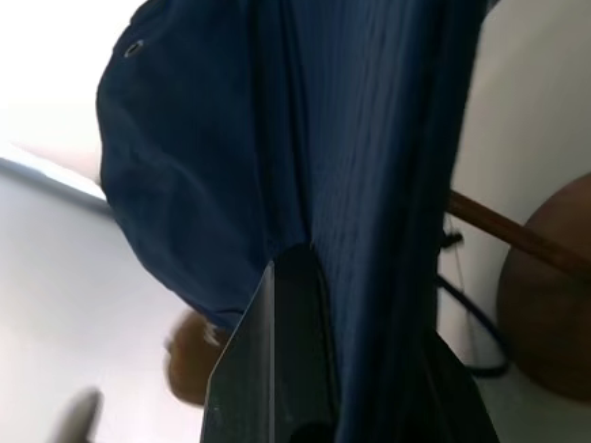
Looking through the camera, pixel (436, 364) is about 7.2 centimetres away.
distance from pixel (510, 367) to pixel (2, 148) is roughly 80.7 centimetres
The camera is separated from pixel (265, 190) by 11.6 centimetres.
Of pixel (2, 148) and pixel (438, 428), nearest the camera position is pixel (438, 428).
